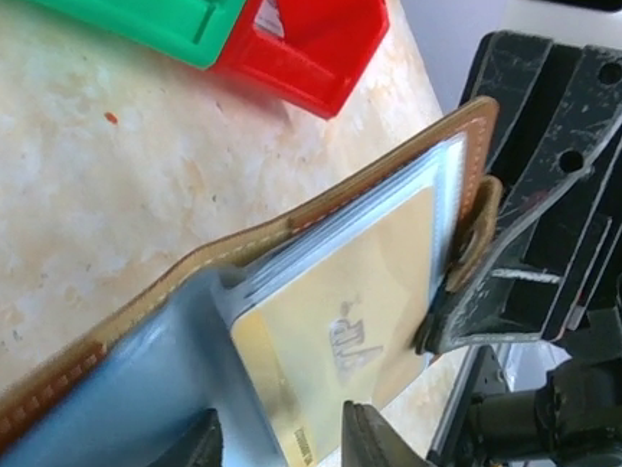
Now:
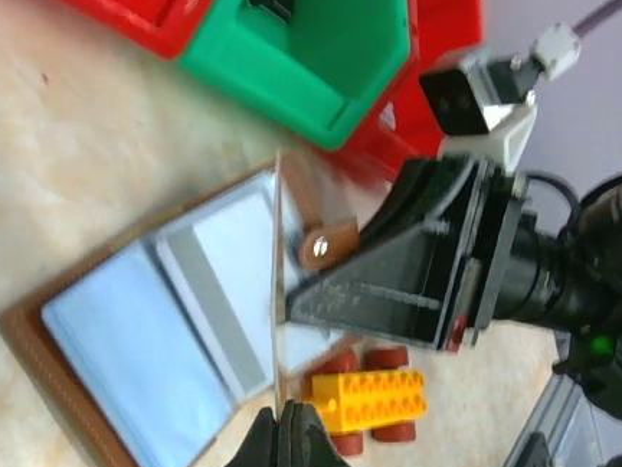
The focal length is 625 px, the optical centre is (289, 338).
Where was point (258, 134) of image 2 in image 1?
[114, 60]
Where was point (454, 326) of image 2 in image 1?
moved
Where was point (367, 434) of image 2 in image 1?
hidden
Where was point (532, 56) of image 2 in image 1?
out of view
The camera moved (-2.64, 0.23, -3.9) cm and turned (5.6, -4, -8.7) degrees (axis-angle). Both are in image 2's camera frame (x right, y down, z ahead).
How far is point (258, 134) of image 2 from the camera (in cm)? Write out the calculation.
In image 1: (114, 60)
Lens distortion: small
Without the rotation = (114, 60) rotated by (-5.6, 4, 8.7) degrees = (203, 115)
Parallax in x = 203 − 258 = -55 px
Pixels from centre = 203 − 289 = -86 px
Depth = (focal length × move right − pixels from centre × move ahead) / parallax = (625 × (-2.64) − (-86) × (-3.9)) / (-55) = (-1650 − 335.4) / (-55) = -1985.4 / (-55) = 36.1 cm
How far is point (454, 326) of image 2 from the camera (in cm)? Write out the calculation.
In image 1: it moved, so can't triangulate
Depth by eye ≈ 31.8 cm
